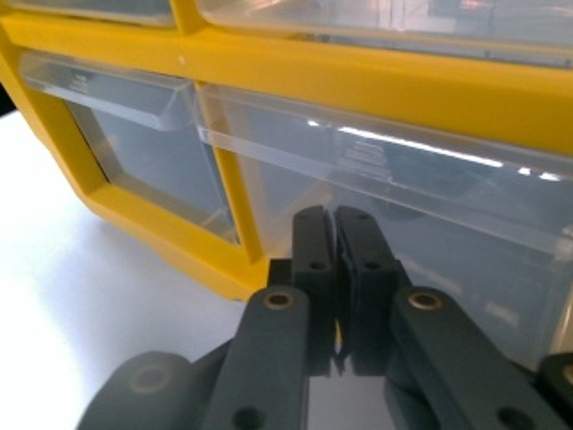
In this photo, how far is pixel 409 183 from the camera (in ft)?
0.25

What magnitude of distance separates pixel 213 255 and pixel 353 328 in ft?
0.36

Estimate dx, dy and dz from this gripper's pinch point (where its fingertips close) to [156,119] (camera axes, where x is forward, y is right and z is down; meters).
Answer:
(0.010, -0.052, -0.036)

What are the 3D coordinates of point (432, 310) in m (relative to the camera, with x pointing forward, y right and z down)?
(0.066, 0.025, 0.017)

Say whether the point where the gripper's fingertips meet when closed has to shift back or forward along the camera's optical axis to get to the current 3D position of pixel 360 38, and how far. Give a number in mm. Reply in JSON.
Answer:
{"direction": "back", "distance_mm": 27}

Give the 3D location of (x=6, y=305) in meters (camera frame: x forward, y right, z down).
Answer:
(0.206, -0.146, 0.047)

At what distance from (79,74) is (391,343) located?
15.0 cm

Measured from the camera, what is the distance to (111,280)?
0.687 ft

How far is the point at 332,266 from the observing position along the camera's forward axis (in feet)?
0.27

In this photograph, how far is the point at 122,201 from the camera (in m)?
0.22

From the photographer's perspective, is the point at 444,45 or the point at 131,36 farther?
the point at 131,36

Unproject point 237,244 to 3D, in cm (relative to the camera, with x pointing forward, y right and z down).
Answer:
(17.7, -2.2, 1.3)

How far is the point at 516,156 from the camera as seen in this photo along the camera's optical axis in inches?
2.91

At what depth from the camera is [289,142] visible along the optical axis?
112mm

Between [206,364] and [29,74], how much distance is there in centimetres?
17.4

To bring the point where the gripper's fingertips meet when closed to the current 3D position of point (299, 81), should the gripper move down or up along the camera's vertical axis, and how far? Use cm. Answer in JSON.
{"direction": "up", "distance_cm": 3.8}

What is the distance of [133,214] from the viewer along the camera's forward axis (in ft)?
0.68

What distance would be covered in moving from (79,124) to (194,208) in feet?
0.27

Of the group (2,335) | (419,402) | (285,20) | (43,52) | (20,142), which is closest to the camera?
(419,402)

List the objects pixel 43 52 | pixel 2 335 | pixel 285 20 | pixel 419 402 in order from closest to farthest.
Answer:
pixel 419 402, pixel 285 20, pixel 43 52, pixel 2 335

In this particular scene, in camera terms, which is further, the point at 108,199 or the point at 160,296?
the point at 108,199

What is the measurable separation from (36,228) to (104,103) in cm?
15.3

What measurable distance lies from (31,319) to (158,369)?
0.18m

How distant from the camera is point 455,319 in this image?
64 mm

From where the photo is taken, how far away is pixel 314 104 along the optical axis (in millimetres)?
98

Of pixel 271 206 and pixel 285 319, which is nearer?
pixel 285 319

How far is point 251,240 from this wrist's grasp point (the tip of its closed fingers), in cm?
5.6
